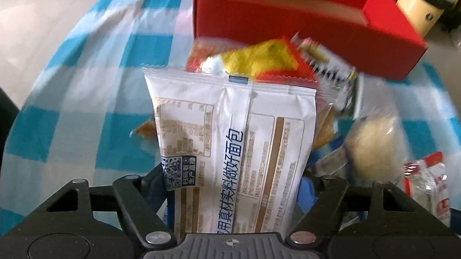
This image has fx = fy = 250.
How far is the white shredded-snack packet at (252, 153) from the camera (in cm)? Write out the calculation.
Actual size ≈ 7.5 cm
Edge pixels: (160, 153), (308, 153)
Size in pixels = 308 − 160 = 148 px
Distance = focal length × actual size ÷ size in pixels = 250 × 7.5 ÷ 148 = 12.7 cm
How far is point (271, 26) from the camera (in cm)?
24.3
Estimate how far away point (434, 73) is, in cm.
31.3
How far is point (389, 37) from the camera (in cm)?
23.0
